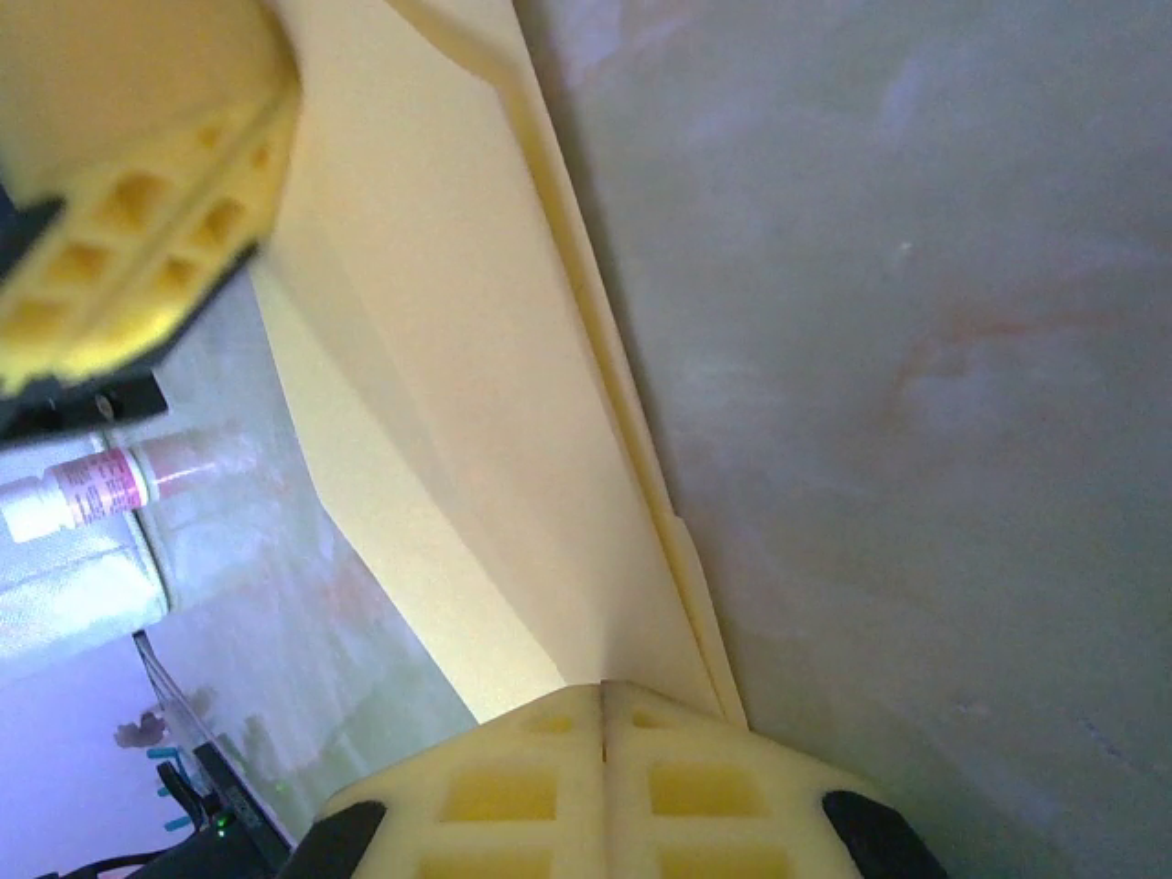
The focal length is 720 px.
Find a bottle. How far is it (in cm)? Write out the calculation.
Position in the image: (86, 489)
Edges: (116, 449), (134, 508)
Apparent span = √((134 − 116)² + (508 − 449)²) = 62 px
True span ≈ 2.8 cm
Depth = focal length × true span / apparent span = 720 × 2.8 / 62 = 32.5 cm
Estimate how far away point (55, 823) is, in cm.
60.0
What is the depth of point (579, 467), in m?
0.083
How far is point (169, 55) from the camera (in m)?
0.090
